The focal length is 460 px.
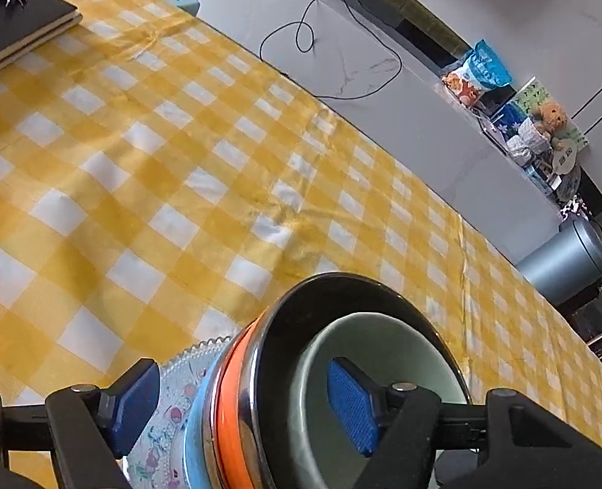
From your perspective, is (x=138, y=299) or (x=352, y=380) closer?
(x=352, y=380)

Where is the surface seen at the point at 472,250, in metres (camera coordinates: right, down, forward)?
(0.230, 0.006, 0.583)

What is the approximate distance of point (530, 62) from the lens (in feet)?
4.990

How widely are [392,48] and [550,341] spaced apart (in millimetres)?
1173

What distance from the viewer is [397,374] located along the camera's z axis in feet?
0.603

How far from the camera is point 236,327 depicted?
283mm

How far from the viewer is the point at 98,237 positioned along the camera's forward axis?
0.840 feet

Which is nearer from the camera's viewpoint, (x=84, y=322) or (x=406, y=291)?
(x=84, y=322)

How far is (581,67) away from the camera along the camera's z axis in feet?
4.824

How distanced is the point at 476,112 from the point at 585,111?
1.683 feet

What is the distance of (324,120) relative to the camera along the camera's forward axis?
1.767 feet

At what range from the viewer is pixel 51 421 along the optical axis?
0.077 metres

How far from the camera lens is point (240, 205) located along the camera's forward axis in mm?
353

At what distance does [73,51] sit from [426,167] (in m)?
1.458

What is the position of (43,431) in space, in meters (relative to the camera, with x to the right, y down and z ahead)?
(-0.056, 0.041, 0.083)

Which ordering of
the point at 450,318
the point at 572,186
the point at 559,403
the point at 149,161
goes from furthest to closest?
the point at 572,186 > the point at 559,403 > the point at 450,318 > the point at 149,161

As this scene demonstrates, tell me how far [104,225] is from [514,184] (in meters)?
1.646

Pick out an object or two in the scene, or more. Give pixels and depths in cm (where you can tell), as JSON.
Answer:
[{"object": "green bowl", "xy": [399, 340], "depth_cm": 18.5}, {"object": "blue plate", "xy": [194, 438]}, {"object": "orange-banded bowl", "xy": [232, 420], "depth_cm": 12.9}, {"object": "patterned glass plate", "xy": [174, 390]}, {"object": "yellow-and-white checked tablecloth", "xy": [56, 193], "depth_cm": 25.1}, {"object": "steel bowl", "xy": [338, 292], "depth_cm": 17.5}]
